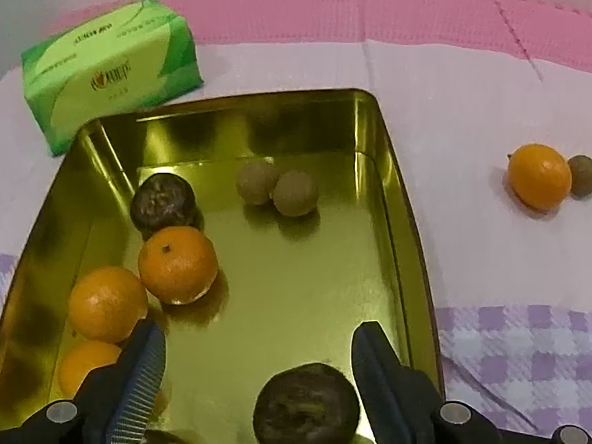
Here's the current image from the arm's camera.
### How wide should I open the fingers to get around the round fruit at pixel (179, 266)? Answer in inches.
About 1.5 in.

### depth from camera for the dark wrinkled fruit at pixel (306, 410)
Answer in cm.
14.4 cm or so.

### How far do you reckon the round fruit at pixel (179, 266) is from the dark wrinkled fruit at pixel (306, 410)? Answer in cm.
It's about 8.7 cm.

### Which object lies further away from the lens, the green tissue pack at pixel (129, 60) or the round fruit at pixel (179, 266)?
The green tissue pack.

